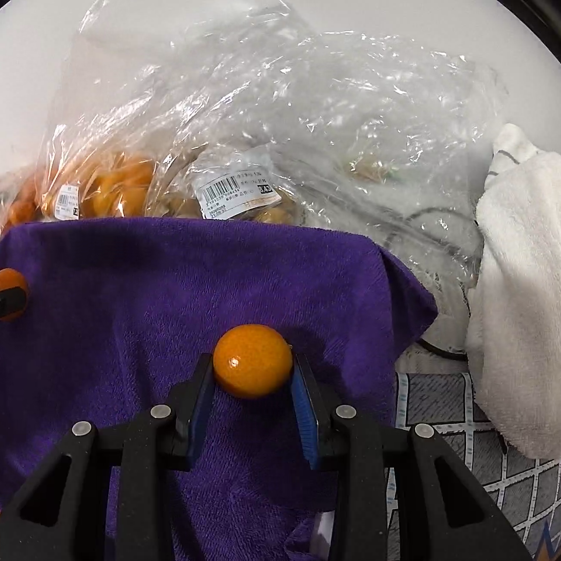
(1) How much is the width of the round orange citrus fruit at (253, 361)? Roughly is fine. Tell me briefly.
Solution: 3 cm or so.
